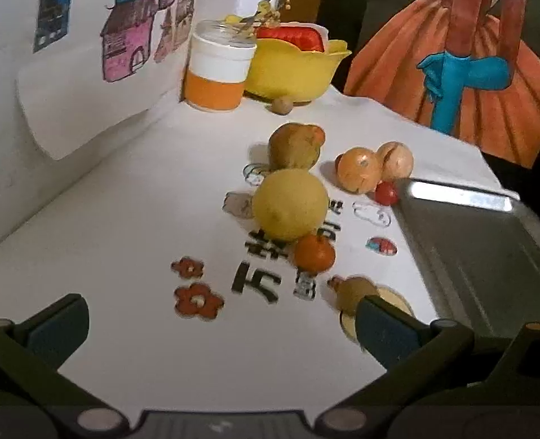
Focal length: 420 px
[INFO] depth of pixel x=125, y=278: 249 millimeters
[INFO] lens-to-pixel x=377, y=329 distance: 126 millimeters
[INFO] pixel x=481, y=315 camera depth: 304 millimeters
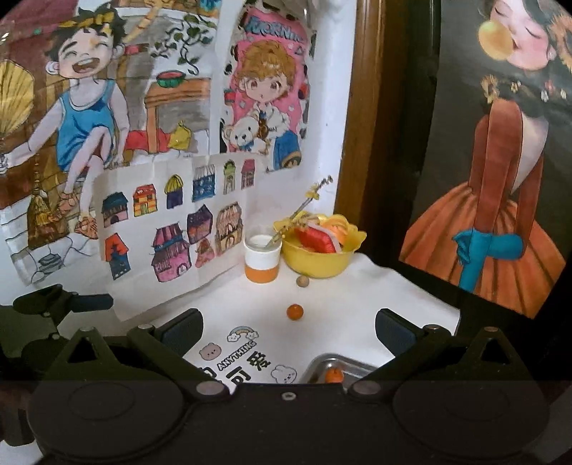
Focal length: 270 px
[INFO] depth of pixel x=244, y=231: 587 millimeters
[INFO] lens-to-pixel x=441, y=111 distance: 625 millimeters
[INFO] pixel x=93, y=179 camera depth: 294 millimeters
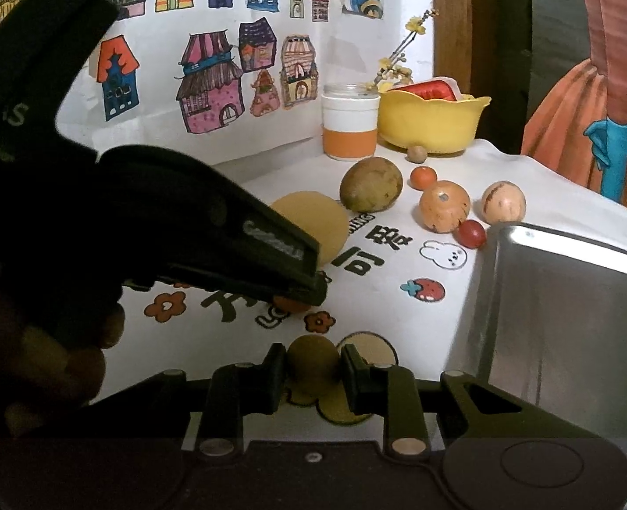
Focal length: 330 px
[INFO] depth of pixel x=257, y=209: 83 millimeters
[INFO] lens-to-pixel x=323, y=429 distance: 136 millimeters
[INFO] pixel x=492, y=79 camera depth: 639 millimeters
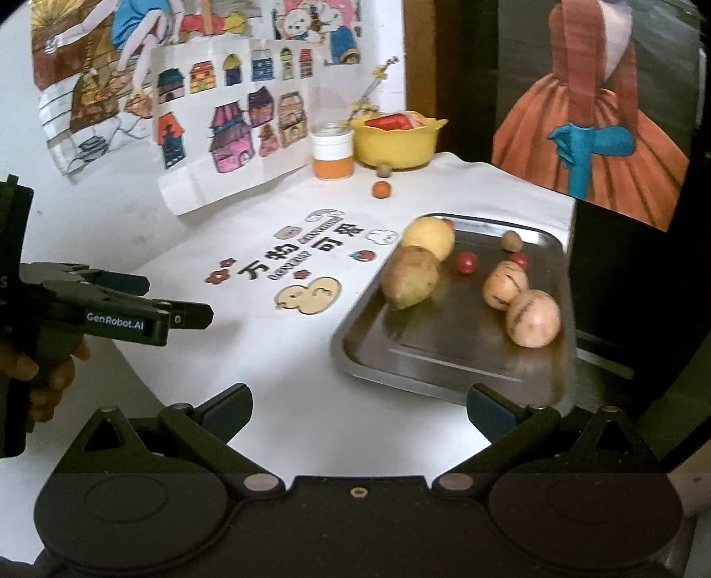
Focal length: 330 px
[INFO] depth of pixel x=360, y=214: 490 millimeters
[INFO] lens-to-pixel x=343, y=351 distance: 268 millimeters
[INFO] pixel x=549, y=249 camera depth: 379 millimeters
